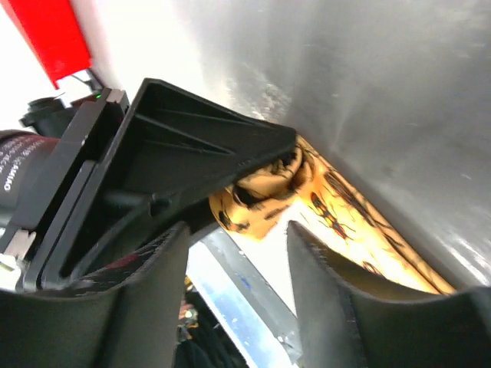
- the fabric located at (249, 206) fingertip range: 1.2 cm
